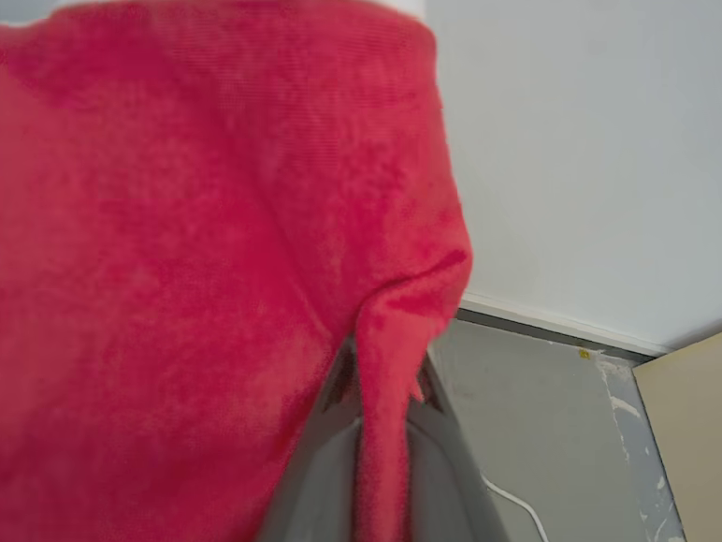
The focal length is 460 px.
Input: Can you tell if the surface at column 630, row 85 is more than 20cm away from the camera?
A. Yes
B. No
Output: A.
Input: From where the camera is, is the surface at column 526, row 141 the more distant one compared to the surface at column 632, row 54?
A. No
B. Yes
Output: B.
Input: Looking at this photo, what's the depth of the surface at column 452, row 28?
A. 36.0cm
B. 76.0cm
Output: A.
